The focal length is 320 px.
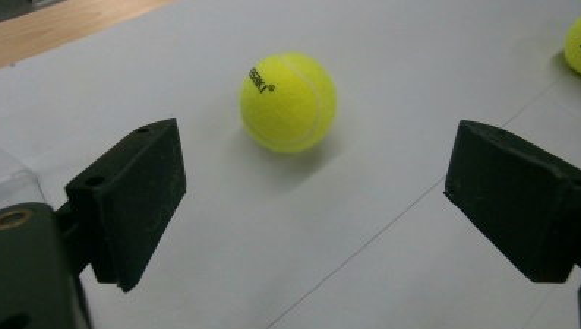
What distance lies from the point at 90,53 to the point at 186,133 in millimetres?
132

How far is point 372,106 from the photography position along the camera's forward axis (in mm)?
262

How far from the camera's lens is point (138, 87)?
263 millimetres

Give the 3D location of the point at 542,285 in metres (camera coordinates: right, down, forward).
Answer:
(0.157, 0.076, 0.194)

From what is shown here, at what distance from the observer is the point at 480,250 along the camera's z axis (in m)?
0.20

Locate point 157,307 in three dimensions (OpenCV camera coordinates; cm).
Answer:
(-7.6, 8.2, 18.2)

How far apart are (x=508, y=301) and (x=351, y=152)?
0.14 meters

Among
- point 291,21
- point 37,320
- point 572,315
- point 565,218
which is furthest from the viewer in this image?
point 291,21

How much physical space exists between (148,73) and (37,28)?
0.546ft

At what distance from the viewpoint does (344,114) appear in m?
0.26

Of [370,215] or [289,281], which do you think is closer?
[289,281]

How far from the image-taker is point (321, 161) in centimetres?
23.4

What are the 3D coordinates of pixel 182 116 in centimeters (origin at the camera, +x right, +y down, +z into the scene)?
(-8.5, -3.8, 25.0)

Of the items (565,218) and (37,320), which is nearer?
(37,320)

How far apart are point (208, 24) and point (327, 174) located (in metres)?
0.19

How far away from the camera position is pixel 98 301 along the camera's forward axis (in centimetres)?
18.2

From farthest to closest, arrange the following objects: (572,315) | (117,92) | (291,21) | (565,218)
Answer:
(291,21) → (117,92) → (572,315) → (565,218)

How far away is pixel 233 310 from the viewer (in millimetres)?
182

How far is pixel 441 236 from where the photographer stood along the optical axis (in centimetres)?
20.8

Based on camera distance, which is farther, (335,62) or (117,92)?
(335,62)

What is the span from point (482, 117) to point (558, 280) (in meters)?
0.22

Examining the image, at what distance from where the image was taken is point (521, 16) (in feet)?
1.08

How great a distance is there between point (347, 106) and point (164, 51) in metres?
0.17
